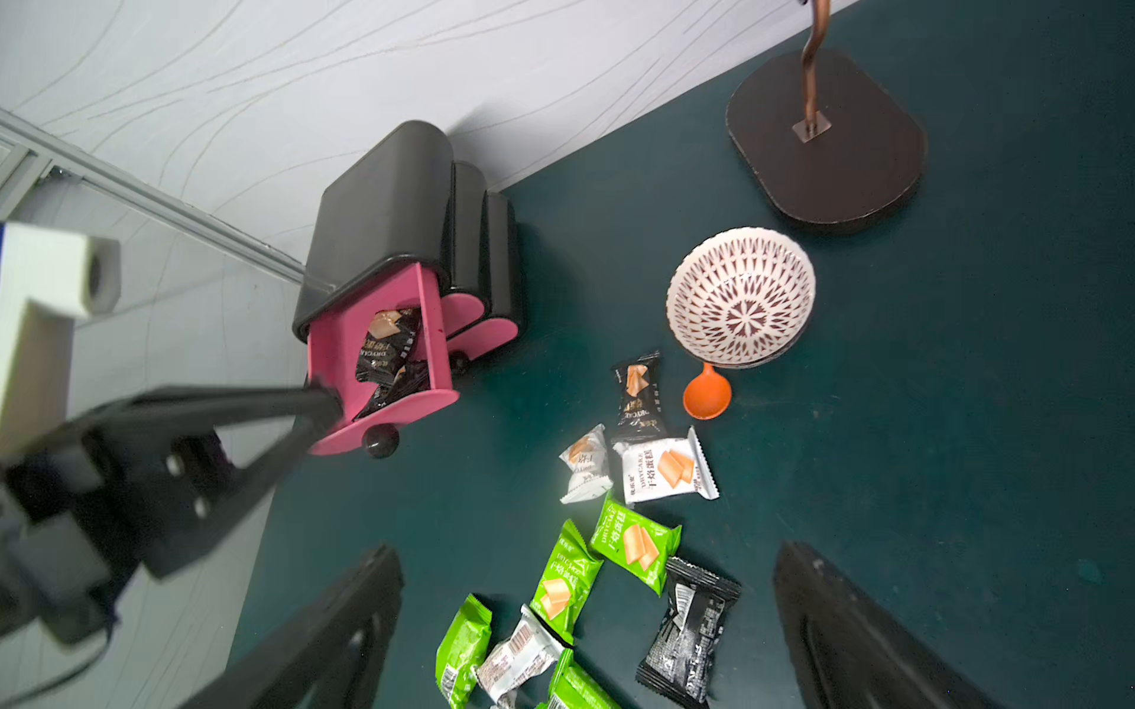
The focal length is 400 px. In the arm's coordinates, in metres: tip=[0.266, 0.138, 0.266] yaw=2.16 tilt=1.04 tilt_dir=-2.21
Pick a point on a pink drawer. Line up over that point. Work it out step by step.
Pink drawer: pixel (324, 344)
Spot straight below the gripper: (753, 573)
Gap right in the image ≈ -0.372 m
Gap up in the image ≈ 0.198 m
Image right, in the arm's axes = (cos(yaw), sin(yaw)) = (cos(2.16), sin(2.16)) = (-0.556, 0.831)
Image up, in the arm's axes = (-sin(yaw), cos(yaw)) = (-0.831, -0.556)
Move = gap right · image right + gap up · image up = -0.372 · (-0.556, 0.831) + 0.198 · (-0.831, -0.556) = (0.042, -0.419) m
Goal = tip + move = (0.266, 0.138) + (0.042, -0.419) = (0.308, -0.281) m
Length of the move = √(0.042² + (-0.419)²) = 0.421 m
Lined up to begin with (within 0.02 m)? 0.421 ≥ 0.02, so no
